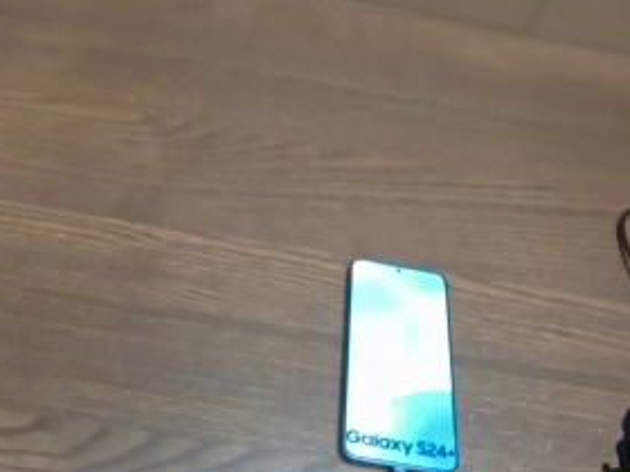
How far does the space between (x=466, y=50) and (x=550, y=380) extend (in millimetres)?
396

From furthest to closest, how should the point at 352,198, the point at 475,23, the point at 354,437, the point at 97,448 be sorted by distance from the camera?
the point at 475,23
the point at 352,198
the point at 354,437
the point at 97,448

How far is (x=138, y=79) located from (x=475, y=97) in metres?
0.334

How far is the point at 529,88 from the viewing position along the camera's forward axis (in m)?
0.770

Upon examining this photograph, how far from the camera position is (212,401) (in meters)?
0.469

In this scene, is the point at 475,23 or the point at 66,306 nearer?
the point at 66,306

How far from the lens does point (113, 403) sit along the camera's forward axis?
453 mm

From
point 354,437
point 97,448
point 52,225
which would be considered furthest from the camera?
point 52,225

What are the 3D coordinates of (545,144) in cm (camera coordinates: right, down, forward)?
(22.2, -8.9, 71.3)

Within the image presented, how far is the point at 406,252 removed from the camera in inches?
23.05

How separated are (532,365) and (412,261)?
0.377ft

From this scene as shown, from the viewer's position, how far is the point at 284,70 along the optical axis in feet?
2.298

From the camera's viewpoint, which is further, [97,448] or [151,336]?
[151,336]

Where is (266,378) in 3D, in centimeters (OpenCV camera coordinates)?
(-3.2, 9.3, 48.7)

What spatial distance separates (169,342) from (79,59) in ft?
1.004

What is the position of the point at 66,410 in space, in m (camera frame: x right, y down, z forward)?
(-0.151, 0.106, 0.443)

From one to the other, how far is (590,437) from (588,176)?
0.273m

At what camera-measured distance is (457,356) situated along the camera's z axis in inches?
20.98

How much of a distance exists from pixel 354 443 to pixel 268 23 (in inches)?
17.98

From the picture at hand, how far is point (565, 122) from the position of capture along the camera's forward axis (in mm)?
745

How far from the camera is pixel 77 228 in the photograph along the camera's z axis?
52.9 cm

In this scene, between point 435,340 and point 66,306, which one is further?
point 435,340

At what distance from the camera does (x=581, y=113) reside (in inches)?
29.90
